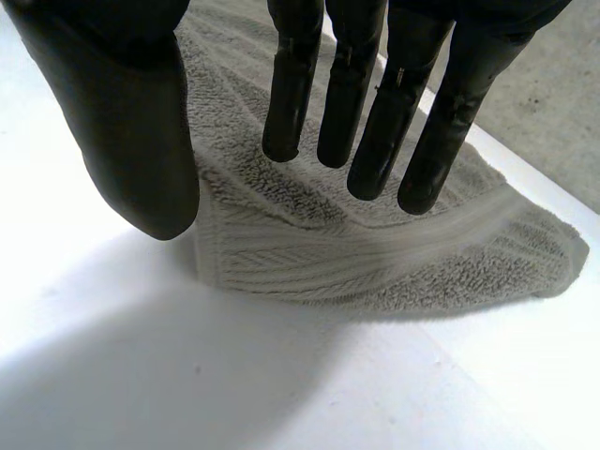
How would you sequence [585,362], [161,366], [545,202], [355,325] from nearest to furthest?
1. [161,366]
2. [355,325]
3. [585,362]
4. [545,202]

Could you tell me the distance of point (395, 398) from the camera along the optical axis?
13.9 centimetres

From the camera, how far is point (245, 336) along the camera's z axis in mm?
132

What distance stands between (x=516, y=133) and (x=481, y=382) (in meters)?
0.554

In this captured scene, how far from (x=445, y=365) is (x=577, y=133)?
1.833 ft

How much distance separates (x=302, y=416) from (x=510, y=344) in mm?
133

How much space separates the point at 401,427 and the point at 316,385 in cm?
3.5

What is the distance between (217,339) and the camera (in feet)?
0.415

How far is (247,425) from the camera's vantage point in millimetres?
112

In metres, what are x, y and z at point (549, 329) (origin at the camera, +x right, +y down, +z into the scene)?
(0.154, 0.065, 0.222)

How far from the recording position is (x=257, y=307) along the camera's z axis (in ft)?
0.465

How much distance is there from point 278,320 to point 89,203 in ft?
0.295

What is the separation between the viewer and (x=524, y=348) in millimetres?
197

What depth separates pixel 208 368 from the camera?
4.69 inches

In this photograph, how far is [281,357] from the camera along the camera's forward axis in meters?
0.131

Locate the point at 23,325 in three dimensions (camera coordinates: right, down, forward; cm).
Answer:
(-8.3, 3.2, 11.1)

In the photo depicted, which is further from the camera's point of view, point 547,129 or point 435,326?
point 547,129

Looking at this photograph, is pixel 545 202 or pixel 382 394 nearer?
pixel 382 394

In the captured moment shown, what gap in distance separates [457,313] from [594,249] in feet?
1.029

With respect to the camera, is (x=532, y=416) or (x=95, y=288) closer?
(x=95, y=288)

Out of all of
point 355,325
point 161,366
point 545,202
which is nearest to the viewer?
point 161,366

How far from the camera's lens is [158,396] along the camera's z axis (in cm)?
10.9

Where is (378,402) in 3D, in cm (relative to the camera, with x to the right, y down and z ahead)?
(3.0, 6.7, 13.5)
